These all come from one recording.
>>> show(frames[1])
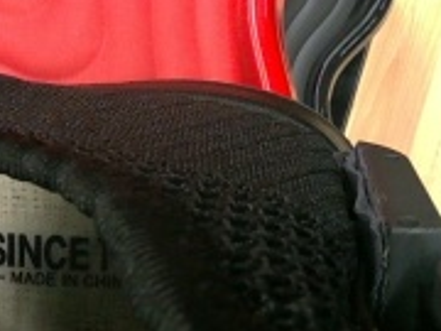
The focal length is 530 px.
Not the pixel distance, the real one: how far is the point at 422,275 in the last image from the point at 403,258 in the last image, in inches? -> Around 0.2 inches
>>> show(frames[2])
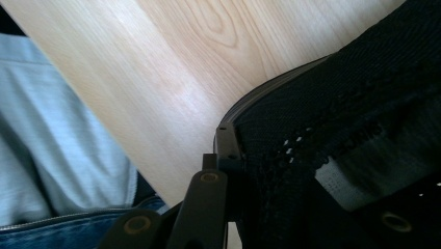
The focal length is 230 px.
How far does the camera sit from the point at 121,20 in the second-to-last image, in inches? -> Around 9.3 inches
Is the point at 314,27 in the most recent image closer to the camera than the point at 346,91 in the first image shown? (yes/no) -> Yes
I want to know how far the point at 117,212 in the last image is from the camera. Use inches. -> Around 11.1 inches
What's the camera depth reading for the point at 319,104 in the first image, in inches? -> Around 16.7 inches
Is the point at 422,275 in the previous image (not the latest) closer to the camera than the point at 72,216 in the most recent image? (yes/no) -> Yes
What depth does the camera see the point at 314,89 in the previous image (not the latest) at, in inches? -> Around 16.9 inches
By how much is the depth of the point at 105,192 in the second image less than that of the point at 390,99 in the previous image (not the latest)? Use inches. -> 10.0 inches
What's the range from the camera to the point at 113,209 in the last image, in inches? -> Around 10.9 inches
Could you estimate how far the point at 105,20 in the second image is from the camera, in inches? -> Around 6.2 inches
